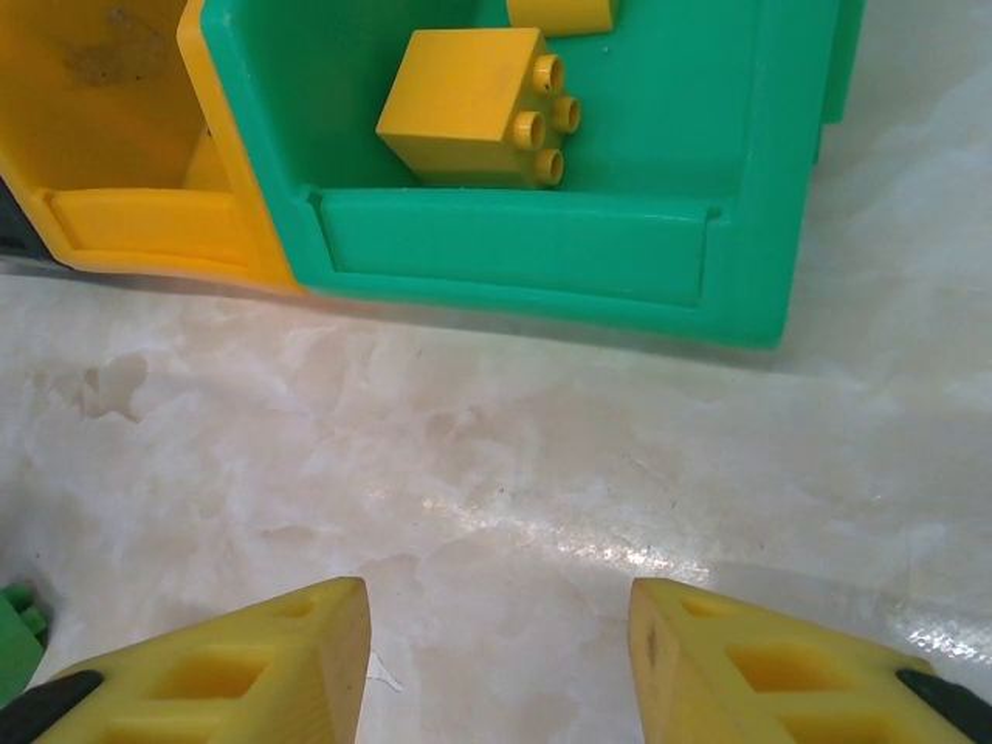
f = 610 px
- Along the approach direction, how far must the gripper still advance to reach the green bin yellow bricks at (473, 107)? Give it in millimeters.
- ~96 mm
- Looking at the image, how far left or right of the fingertips is the green bin yellow bricks at (473, 107)? Give it in millimeters.
- Left 6 mm
- image from the wrist: is it up or down to get on the green bin yellow bricks at (473, 107)
- Up
